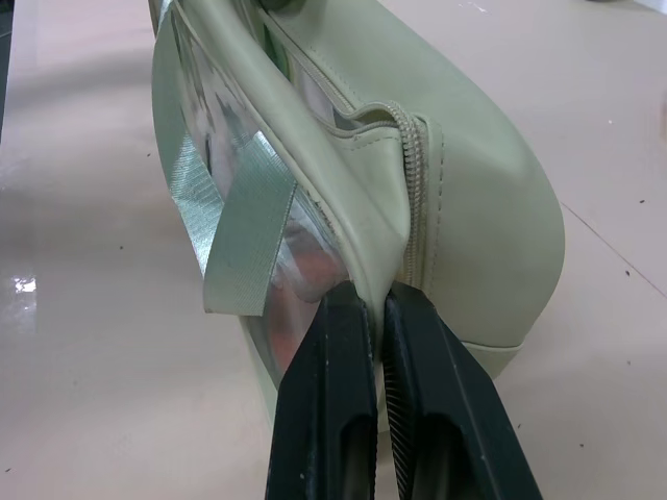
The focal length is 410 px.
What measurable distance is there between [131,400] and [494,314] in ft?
0.602

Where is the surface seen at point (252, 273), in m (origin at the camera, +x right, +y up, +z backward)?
(-0.026, -0.008, -0.139)

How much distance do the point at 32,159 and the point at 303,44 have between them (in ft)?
1.015

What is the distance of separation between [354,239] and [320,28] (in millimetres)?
87

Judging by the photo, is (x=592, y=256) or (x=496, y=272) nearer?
(x=496, y=272)

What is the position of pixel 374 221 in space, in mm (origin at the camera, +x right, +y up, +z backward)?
(10, 6, -87)

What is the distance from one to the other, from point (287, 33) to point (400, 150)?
7.0 centimetres

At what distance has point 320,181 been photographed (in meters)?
0.088

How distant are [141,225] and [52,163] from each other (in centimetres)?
11.8

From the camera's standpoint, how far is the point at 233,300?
6.01 inches

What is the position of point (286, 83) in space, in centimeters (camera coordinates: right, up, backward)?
(-1.1, 4.2, -10.4)

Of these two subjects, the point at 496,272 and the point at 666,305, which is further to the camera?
the point at 666,305

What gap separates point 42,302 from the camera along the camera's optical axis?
0.246 meters

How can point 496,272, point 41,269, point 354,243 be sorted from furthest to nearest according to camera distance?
point 41,269, point 496,272, point 354,243

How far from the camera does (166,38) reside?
0.185m

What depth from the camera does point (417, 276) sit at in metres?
0.106

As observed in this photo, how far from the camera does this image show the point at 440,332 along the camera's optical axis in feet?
0.234

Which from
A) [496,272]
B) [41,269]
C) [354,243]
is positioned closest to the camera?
[354,243]

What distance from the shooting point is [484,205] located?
10.0 cm

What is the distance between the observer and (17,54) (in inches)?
17.55

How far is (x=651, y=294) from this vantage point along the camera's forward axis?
23.4 centimetres

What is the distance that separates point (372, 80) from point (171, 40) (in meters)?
0.115
